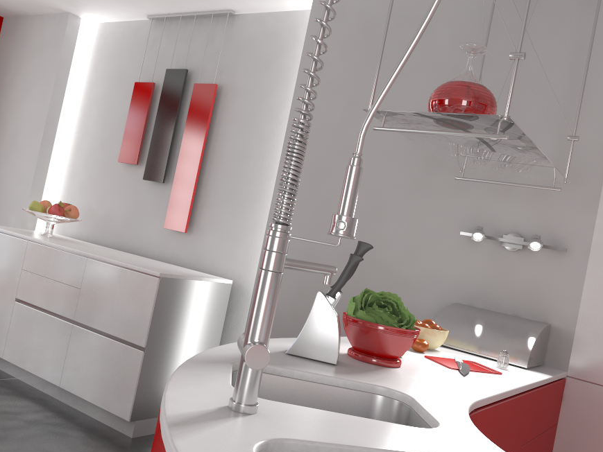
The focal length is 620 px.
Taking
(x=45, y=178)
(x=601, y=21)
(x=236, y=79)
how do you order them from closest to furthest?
(x=601, y=21)
(x=236, y=79)
(x=45, y=178)

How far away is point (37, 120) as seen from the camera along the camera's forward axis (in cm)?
481

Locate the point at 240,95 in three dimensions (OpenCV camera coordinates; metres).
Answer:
(-0.40, -0.85, 3.98)

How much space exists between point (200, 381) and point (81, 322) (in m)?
2.59

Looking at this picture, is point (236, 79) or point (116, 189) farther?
point (116, 189)

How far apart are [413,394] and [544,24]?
80.8 inches

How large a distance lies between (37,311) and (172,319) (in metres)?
0.98

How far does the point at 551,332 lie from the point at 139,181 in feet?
9.63

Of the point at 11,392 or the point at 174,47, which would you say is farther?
the point at 174,47

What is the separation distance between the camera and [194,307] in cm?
346

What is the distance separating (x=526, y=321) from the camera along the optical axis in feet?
8.39

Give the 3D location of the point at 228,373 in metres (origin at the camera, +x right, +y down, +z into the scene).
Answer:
(-0.15, 0.30, 1.25)

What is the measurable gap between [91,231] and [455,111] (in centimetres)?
343

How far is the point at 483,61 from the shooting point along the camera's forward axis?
2714mm

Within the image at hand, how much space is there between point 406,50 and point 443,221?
2051 millimetres

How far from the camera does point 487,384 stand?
1800mm

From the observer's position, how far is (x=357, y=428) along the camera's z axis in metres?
1.05

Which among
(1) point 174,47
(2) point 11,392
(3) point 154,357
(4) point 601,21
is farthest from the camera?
(1) point 174,47

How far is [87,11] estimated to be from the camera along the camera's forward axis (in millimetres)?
4668

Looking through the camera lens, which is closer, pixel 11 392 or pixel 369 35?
pixel 369 35

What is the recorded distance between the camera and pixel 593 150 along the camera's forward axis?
260cm

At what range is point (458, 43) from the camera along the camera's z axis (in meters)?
2.99

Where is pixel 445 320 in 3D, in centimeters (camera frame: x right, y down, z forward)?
(60, 39, 257)
